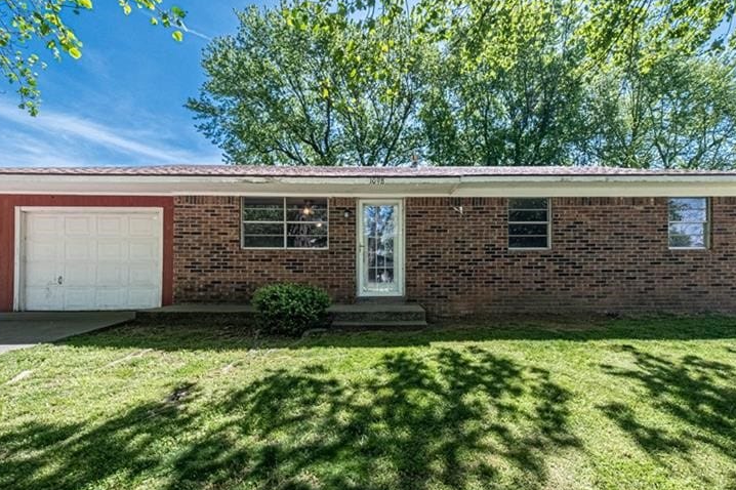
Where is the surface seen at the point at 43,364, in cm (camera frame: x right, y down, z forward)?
(-374, 141, 435)

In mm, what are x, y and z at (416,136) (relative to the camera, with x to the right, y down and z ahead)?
(2477, -5255, 19167)

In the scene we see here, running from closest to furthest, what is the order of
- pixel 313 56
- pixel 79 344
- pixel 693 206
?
pixel 79 344
pixel 693 206
pixel 313 56

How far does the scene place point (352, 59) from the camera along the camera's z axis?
532 centimetres

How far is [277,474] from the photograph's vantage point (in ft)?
7.04

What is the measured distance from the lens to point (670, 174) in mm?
7160

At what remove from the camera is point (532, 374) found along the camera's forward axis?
12.5ft

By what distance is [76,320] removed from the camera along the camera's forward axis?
721cm

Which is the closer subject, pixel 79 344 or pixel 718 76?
pixel 79 344

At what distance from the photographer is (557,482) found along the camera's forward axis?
204 centimetres

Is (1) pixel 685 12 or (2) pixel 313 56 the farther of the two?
(2) pixel 313 56

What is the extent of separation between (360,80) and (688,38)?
535 centimetres

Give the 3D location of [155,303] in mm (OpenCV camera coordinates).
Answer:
(-4493, 1299, 8015)

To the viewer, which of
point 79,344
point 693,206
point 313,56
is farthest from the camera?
point 313,56

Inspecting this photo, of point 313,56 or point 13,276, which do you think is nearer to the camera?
point 13,276

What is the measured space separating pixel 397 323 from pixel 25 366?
495 cm

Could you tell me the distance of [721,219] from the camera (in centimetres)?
782

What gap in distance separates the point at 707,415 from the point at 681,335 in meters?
3.42

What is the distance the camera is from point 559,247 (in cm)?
794

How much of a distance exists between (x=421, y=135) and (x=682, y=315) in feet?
46.1

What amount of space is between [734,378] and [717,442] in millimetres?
1781

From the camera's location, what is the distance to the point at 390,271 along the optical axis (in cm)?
810

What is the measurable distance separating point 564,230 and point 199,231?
775cm
